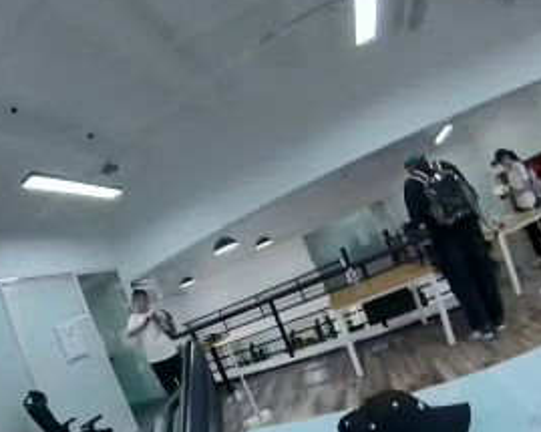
How far into the scene is the surface at (240, 67), counting from the camera in feet?

12.0 feet

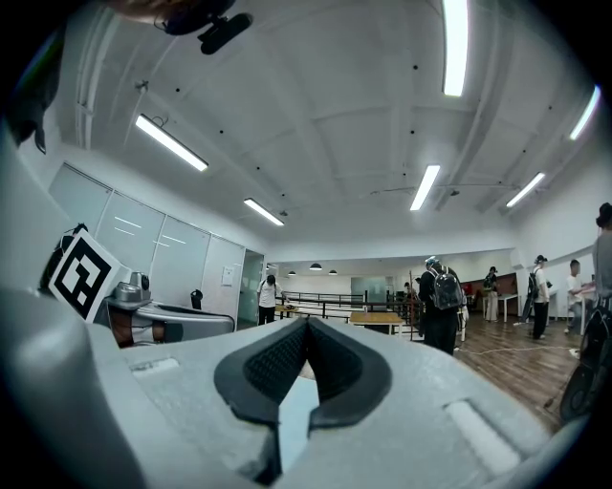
How far into the scene is the surface at (267, 239), counting from the camera in feet?

15.7 feet

